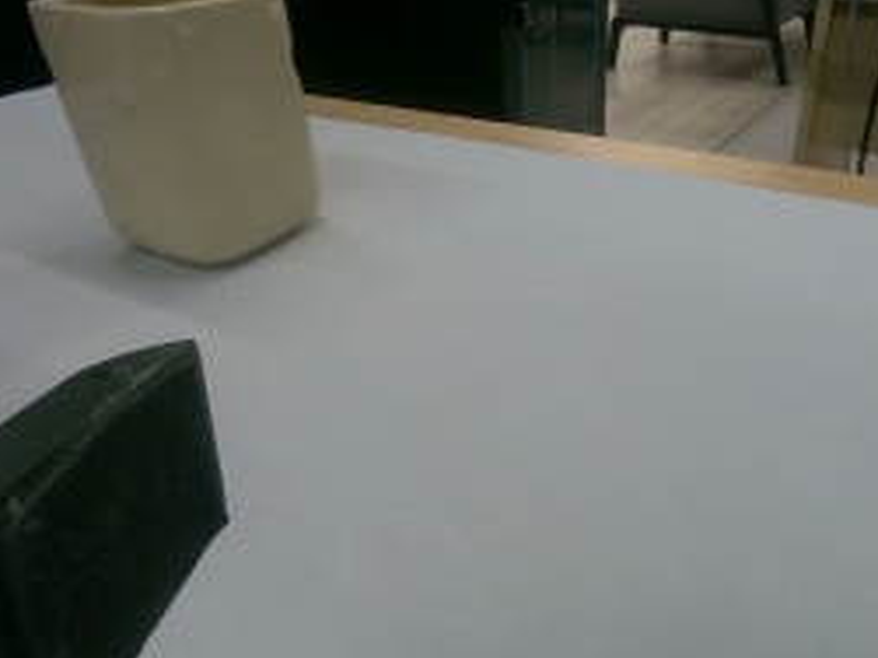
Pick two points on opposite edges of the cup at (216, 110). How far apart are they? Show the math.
Physical size: about 9.8 cm
Endpoints: (78, 141), (304, 92)
Size in pixels = sqrt((304 - 78)^2 + (141 - 92)^2) = 231 px
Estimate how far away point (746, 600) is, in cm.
18.8
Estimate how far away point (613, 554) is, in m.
0.203
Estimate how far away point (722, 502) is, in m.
0.217
